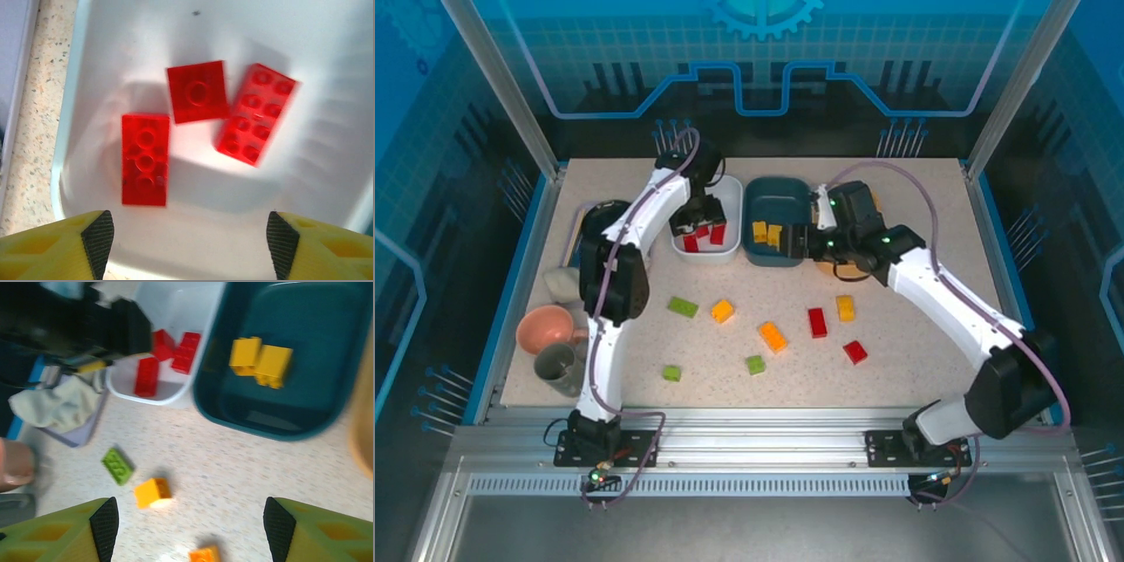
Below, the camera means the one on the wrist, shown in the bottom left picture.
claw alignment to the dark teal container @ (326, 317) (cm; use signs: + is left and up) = -17.5, +6.7
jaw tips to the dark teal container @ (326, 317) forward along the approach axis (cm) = 25.2
